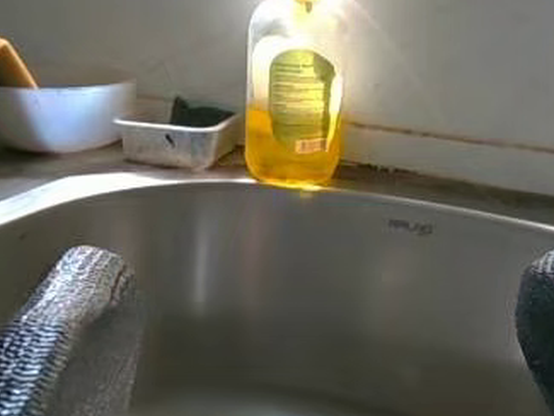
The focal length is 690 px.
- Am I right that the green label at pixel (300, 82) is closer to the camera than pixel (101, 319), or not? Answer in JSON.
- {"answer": false}
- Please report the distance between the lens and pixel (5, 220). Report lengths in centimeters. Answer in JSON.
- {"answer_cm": 39.6}
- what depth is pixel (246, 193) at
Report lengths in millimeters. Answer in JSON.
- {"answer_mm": 485}
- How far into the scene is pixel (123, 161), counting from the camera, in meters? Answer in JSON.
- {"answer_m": 0.522}
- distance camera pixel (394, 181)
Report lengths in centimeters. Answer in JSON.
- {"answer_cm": 49.4}
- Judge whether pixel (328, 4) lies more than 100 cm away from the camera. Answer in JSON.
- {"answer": false}
